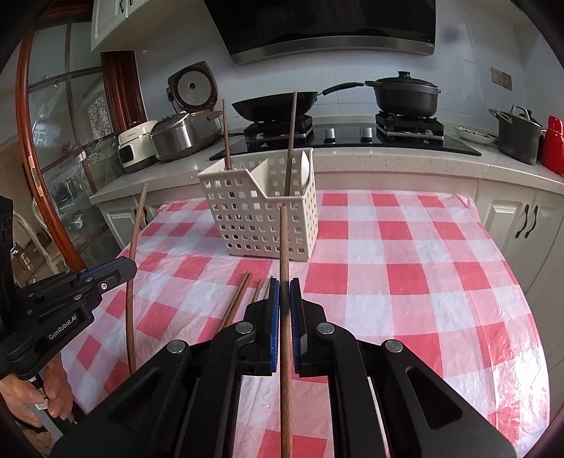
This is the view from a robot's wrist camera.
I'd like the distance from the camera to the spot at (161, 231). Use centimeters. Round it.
Somewhere near 48cm.
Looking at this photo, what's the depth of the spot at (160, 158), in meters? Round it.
The spot at (160, 158) sits about 0.78m away.
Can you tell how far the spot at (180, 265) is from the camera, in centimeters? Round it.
The spot at (180, 265) sits about 36cm away.
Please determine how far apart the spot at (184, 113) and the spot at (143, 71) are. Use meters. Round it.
My estimate is 0.76m.
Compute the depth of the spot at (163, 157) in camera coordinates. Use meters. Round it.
The depth is 0.78m.
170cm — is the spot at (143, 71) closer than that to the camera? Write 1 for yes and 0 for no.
1
